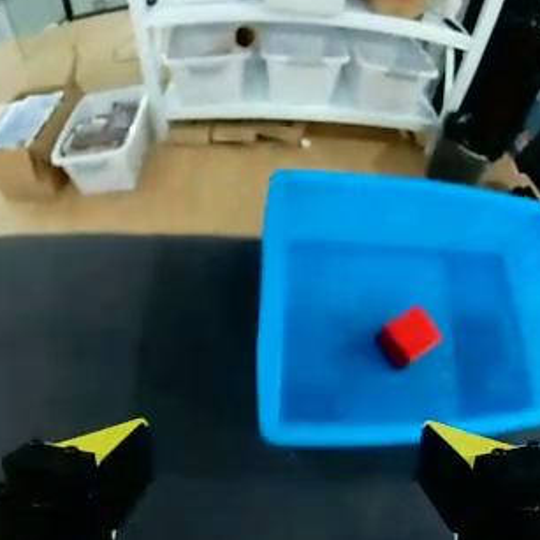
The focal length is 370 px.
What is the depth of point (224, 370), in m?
0.25
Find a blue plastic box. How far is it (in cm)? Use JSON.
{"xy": [361, 250], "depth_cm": 29.1}
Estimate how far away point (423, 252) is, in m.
0.30
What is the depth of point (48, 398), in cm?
22.4
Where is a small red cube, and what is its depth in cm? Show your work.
Position in the image: (407, 335)
Edge pixels: (395, 318), (421, 356)
Span in the image = √((421 − 395)² + (356 − 318)²) = 46 px
True span ≈ 3.0 cm
Depth = focal length × true span ÷ span in the image = 370 × 3.0 ÷ 46 = 24.1 cm
